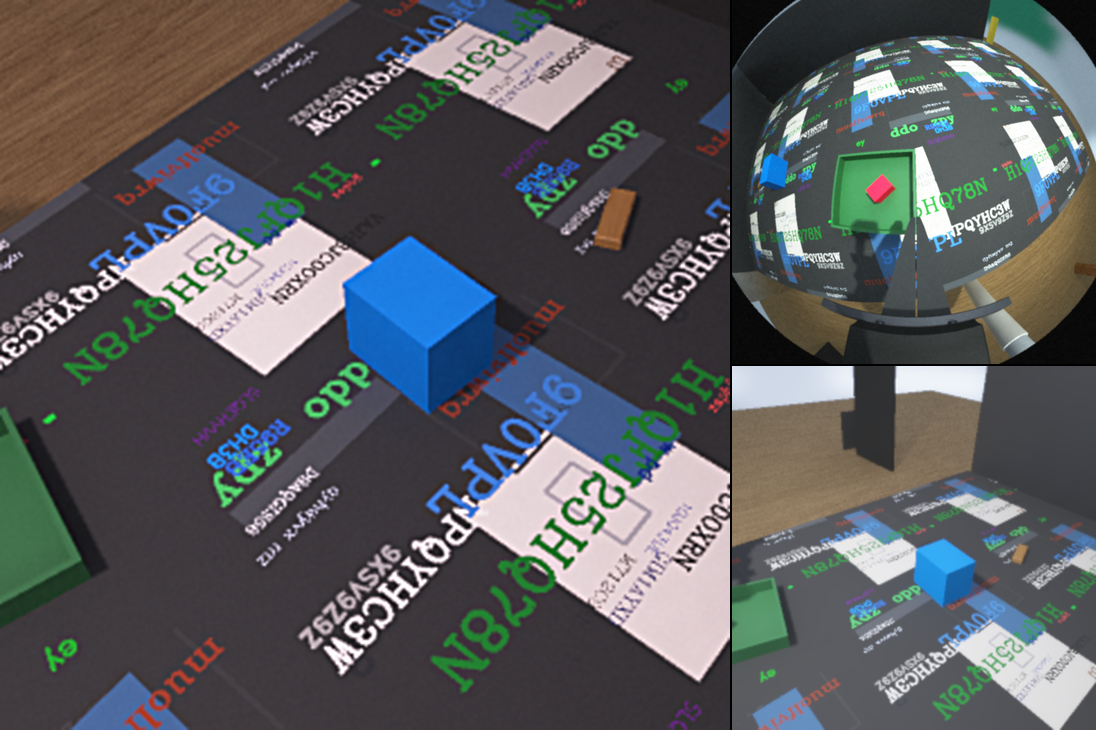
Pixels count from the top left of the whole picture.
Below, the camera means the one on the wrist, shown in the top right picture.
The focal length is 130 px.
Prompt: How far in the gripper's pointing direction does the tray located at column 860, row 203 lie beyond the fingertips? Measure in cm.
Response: Approximately 7.8 cm

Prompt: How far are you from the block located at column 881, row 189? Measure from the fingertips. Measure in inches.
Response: Approximately 3.4 in

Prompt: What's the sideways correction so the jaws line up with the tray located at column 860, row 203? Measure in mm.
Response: Left 98 mm

